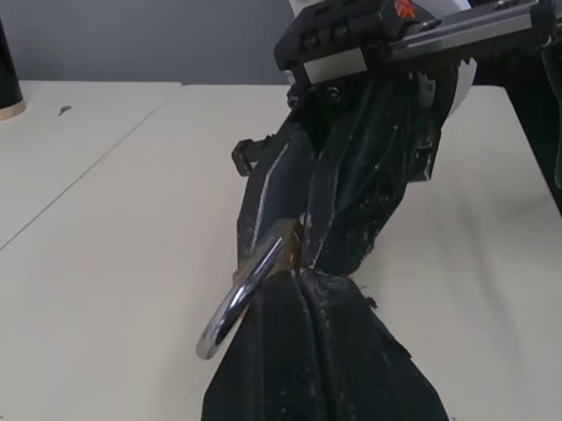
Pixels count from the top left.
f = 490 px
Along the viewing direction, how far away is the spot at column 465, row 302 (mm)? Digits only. 264
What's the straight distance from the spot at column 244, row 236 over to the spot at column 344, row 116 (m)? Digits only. 0.047
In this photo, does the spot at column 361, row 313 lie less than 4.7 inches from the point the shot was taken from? yes
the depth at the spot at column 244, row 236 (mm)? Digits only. 115
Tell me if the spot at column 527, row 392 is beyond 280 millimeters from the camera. no
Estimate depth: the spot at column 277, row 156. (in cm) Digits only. 13.6
